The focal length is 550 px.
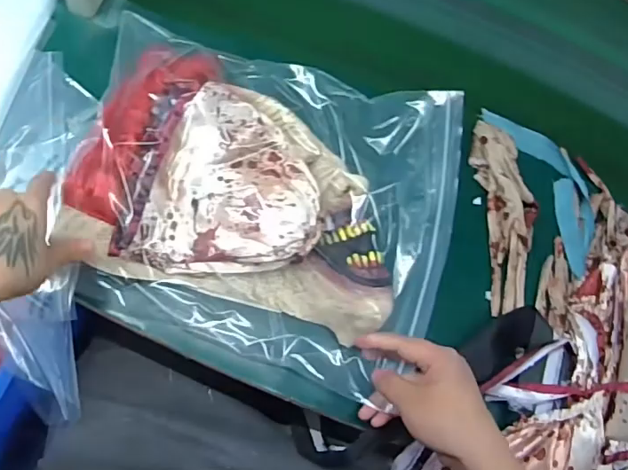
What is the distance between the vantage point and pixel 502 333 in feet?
1.67

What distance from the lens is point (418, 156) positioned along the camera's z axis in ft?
1.75

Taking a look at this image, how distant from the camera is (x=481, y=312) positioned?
52.6 cm

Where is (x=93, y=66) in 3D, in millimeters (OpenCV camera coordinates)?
(-244, -190, 559)

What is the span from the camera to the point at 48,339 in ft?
1.63

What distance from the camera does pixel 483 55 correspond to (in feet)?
2.07

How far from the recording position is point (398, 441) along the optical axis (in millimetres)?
485

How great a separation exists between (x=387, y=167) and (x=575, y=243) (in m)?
0.24

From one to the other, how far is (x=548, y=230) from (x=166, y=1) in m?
0.54

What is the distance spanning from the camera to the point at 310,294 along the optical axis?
0.50m

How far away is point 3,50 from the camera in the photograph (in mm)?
531

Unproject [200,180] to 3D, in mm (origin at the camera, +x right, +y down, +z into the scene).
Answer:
(-100, -48, 476)

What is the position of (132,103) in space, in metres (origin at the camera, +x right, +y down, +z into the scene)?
(-0.159, -0.117, 0.458)

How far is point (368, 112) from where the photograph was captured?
1.829ft
